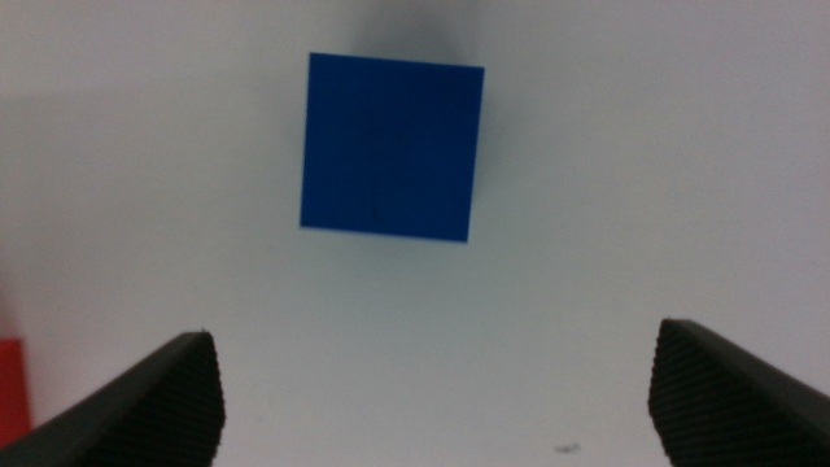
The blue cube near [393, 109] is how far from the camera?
Around 17.4 cm.
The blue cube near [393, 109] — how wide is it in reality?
Around 5.2 cm.
